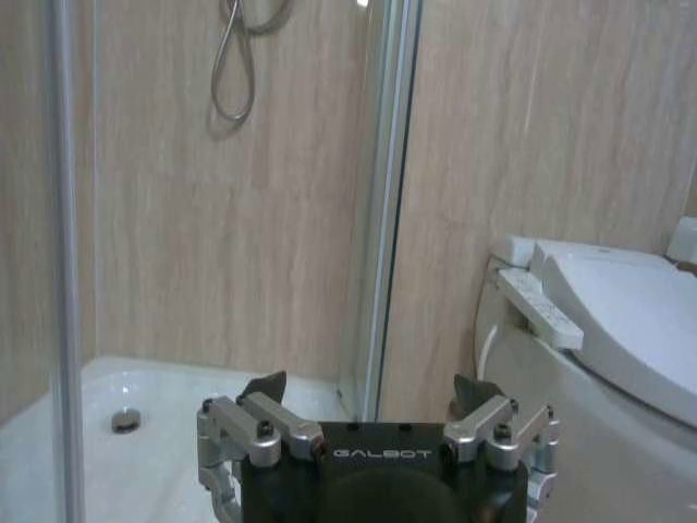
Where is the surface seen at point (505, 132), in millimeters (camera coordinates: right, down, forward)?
(502, -324, 1191)

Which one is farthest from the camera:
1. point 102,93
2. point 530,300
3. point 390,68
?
point 102,93

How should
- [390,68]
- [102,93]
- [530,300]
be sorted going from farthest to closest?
[102,93] > [530,300] > [390,68]

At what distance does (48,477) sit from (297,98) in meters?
0.942

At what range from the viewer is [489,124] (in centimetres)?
118.2

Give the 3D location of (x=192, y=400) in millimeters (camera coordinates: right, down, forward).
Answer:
(-500, 318, 1078)

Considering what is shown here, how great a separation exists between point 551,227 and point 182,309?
126.6cm

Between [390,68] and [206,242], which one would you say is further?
[206,242]

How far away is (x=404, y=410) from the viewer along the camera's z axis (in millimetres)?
1264

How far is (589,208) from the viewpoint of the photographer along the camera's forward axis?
124.9cm

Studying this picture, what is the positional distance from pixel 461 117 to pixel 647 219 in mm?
748

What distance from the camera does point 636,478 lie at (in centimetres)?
67.7

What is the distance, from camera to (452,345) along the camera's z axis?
1250 mm

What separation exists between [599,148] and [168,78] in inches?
56.01

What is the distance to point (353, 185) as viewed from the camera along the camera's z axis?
1153 millimetres

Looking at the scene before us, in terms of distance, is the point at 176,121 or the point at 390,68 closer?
the point at 390,68

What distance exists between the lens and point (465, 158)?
46.70 inches

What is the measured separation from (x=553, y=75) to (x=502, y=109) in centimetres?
19.4

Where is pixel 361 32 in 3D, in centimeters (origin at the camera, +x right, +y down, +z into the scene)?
(1.6, -53.5, 110.6)

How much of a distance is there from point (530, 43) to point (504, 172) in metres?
0.322

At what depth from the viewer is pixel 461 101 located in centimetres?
116.6

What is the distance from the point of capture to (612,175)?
124.6 centimetres
